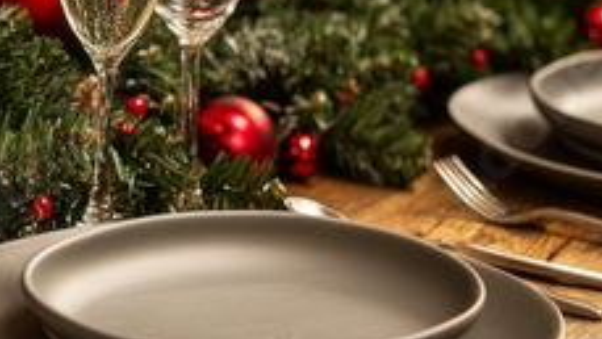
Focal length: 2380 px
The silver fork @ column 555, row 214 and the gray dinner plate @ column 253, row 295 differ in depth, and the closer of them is the gray dinner plate.
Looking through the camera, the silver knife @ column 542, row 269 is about 1.27 metres away.
